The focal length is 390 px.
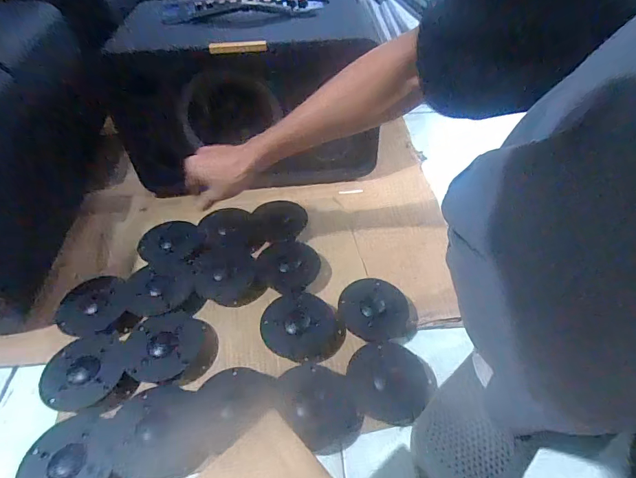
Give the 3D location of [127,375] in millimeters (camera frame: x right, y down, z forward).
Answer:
(-221, 159, 464)

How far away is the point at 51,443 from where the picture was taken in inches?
16.34

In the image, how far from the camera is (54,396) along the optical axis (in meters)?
0.447

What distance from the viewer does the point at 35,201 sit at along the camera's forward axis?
0.646 metres

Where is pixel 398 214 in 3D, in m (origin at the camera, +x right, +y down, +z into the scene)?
(0.143, -0.044, 0.678)

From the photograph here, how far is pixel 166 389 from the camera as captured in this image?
0.460 metres

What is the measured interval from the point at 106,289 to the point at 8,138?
285 millimetres

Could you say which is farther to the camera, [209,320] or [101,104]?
[101,104]

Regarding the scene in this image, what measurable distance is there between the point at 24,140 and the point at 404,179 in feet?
2.068

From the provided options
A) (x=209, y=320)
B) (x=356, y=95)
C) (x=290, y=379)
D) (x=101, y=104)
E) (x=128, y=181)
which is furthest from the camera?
(x=128, y=181)

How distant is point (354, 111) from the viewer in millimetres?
417

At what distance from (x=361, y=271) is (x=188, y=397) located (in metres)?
0.283

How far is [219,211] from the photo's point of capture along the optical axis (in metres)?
0.640

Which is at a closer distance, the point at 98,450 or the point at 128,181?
the point at 98,450

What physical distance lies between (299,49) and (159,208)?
36.4 centimetres

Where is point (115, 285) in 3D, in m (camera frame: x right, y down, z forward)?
(-0.275, 0.063, 0.545)

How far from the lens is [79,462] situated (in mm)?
402

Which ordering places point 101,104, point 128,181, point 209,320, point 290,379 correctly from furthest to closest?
point 128,181
point 101,104
point 209,320
point 290,379

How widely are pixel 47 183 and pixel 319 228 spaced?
1.466 feet

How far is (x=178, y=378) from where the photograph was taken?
47.2 centimetres

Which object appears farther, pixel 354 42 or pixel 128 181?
pixel 128 181

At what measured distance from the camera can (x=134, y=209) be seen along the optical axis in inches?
27.80

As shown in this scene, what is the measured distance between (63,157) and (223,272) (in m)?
0.343
